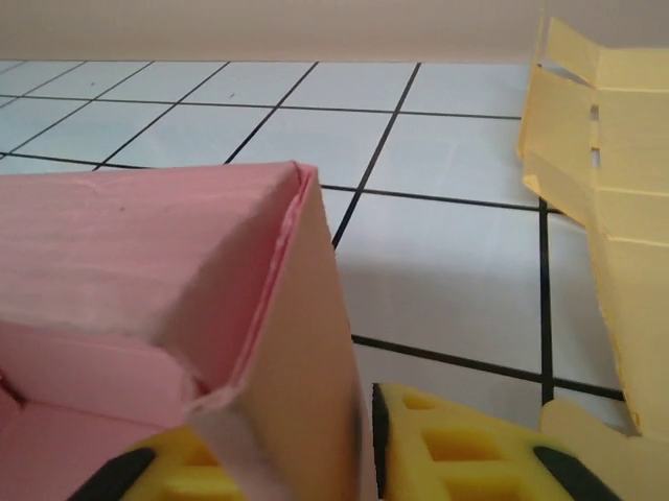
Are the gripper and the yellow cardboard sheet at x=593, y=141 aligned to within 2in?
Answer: no
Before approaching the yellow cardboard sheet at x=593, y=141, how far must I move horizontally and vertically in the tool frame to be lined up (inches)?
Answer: right: 6.0in, then up: 1.0in
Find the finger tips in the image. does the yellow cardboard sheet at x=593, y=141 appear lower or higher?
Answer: higher
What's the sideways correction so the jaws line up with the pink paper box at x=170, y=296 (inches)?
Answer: left: 0.7in
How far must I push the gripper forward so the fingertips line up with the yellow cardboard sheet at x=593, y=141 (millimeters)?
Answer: 181mm
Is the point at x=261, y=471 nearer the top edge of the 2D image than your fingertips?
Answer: no
